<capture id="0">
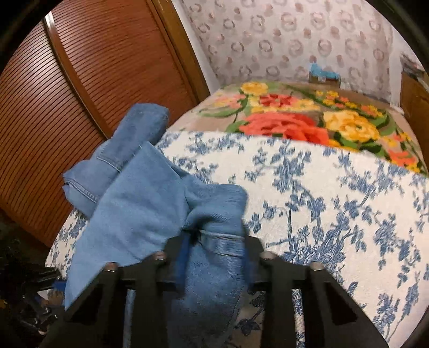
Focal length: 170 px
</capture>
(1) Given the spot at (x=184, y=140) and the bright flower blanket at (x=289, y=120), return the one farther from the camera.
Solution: the bright flower blanket at (x=289, y=120)
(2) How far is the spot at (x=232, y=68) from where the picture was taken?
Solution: 157.8 centimeters
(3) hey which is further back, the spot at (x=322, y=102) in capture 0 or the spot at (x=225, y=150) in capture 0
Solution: the spot at (x=322, y=102) in capture 0
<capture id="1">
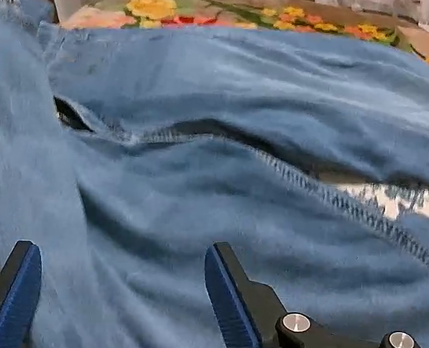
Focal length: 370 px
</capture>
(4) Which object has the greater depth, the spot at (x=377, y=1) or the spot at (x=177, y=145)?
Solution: the spot at (x=377, y=1)
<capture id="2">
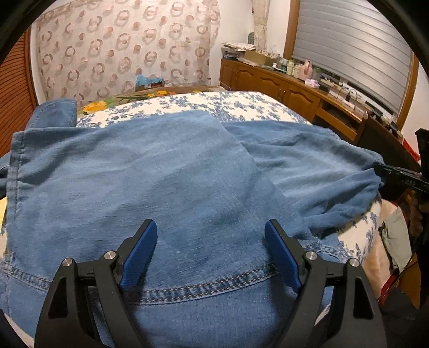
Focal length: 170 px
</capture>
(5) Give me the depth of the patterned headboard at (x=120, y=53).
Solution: 121.8 centimeters
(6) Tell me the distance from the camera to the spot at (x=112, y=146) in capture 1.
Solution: 28.4 centimeters
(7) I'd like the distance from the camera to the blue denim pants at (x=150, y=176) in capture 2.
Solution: 14.8 centimeters
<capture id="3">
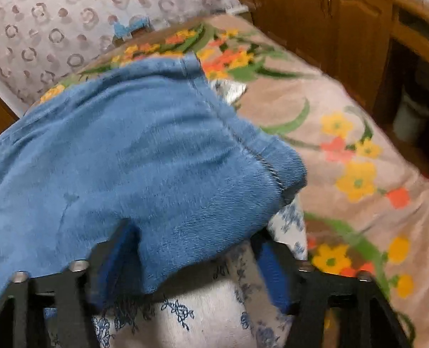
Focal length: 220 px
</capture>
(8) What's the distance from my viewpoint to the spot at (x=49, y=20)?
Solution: 106.7 centimeters
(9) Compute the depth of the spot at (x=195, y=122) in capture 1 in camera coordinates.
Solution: 31.1 centimeters
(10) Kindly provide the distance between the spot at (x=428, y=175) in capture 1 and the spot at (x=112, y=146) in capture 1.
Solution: 26.5 centimeters
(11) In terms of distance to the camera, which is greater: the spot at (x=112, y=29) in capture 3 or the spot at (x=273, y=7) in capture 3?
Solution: the spot at (x=112, y=29) in capture 3
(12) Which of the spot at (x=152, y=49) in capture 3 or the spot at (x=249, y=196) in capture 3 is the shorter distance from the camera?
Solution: the spot at (x=249, y=196) in capture 3
